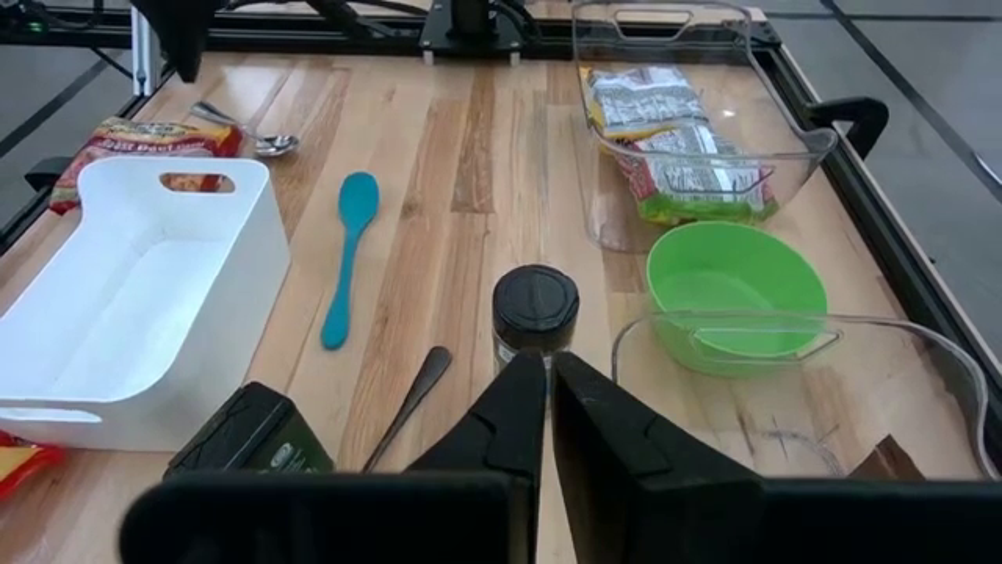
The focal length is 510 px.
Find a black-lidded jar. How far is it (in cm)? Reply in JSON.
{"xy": [537, 300], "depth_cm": 25.6}
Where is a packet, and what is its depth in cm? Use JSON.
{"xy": [642, 99], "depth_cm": 50.8}
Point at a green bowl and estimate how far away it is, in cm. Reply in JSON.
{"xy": [722, 267], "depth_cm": 39.7}
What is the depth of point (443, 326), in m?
0.375
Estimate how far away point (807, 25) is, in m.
2.839
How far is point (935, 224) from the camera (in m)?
1.784
